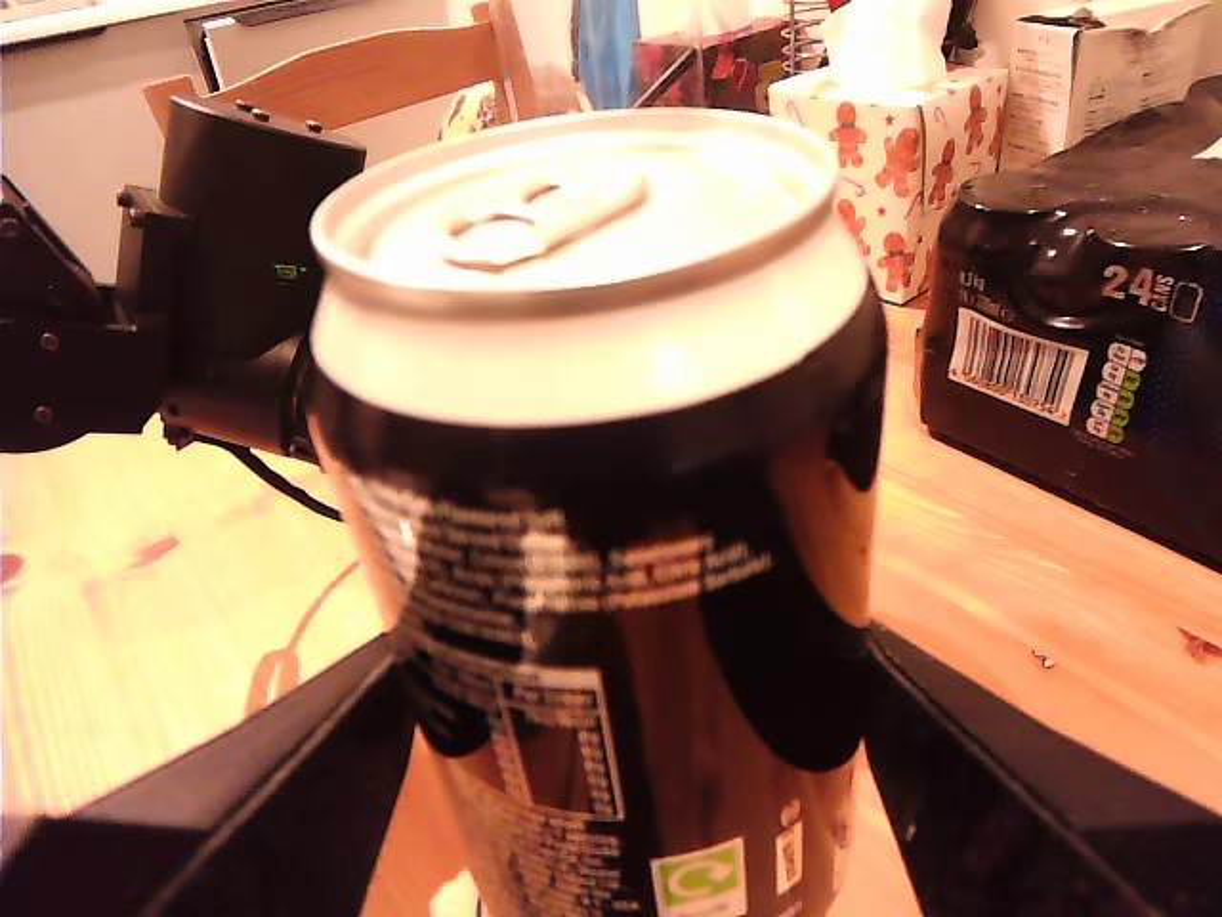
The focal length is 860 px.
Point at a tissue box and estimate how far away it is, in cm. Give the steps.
Location: (909, 144)
Edge pixels: (887, 94), (892, 302)
Apparent size = sqrt((892 - 887)^2 + (302 - 94)^2) = 208 px
Actual size ≈ 12.3 cm
Depth = focal length * actual size / apparent size = 860 * 12.3 / 208 = 50.9 cm
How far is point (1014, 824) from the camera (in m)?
0.09
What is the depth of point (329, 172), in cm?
27.4
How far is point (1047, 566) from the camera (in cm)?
35.0
